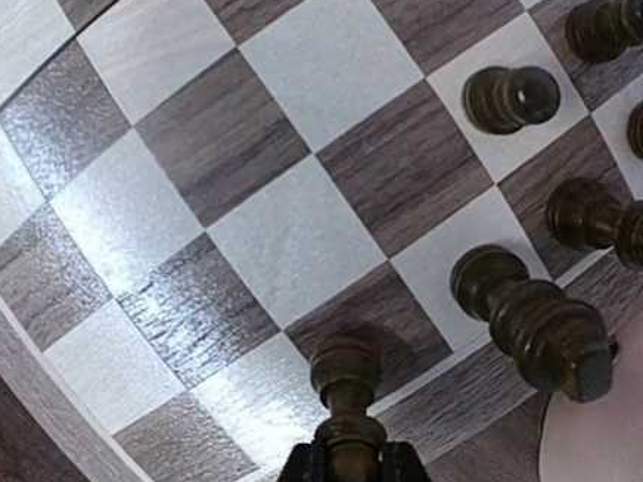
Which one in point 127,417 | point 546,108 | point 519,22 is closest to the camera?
point 546,108

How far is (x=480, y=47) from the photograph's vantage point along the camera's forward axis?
0.105m

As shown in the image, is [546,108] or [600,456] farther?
[600,456]

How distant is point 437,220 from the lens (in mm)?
113

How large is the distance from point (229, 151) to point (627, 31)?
0.297 feet

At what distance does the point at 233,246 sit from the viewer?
0.378ft

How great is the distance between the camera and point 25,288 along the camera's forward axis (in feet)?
0.388

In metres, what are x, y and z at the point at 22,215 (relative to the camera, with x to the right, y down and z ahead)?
(-0.077, -0.005, 0.114)

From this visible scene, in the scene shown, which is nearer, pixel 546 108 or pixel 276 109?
pixel 546 108

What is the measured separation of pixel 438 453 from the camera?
127mm

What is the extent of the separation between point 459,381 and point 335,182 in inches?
2.35

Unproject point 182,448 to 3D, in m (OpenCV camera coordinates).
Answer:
(-0.039, 0.058, 0.127)

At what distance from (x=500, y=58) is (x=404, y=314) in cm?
6.5

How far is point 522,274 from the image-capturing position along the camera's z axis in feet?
0.335

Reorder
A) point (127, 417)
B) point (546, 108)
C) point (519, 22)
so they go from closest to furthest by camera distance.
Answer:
1. point (546, 108)
2. point (519, 22)
3. point (127, 417)

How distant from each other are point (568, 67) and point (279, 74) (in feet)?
0.226

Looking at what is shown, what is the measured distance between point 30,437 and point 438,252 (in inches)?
6.30

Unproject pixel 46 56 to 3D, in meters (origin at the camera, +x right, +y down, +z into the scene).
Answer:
(-0.069, -0.044, 0.106)

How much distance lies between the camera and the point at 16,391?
0.125 meters

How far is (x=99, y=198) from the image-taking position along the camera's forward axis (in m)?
0.113

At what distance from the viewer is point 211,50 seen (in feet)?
0.347

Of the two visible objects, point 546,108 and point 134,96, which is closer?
point 546,108

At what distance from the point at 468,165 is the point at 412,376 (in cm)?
5.4
